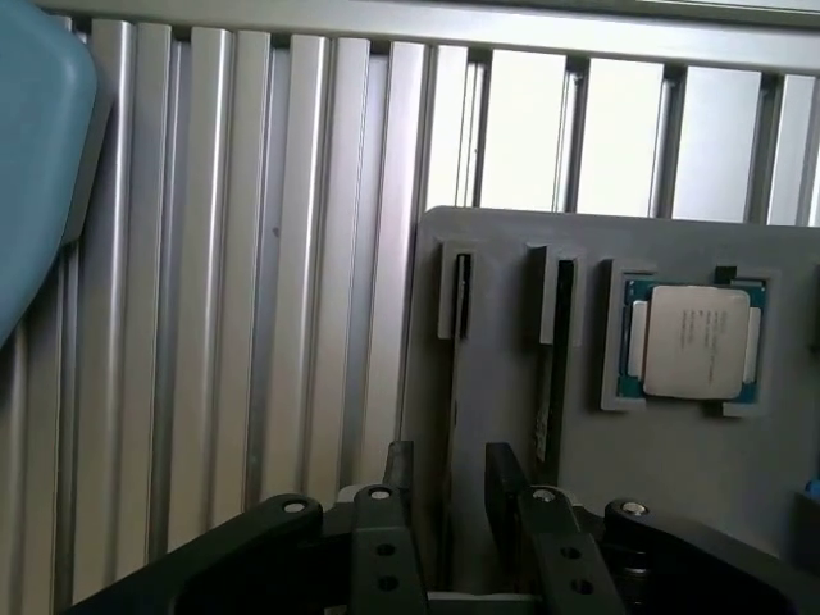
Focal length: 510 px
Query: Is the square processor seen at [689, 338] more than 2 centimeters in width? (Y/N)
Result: Y
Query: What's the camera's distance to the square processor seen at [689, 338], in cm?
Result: Around 18.7 centimeters
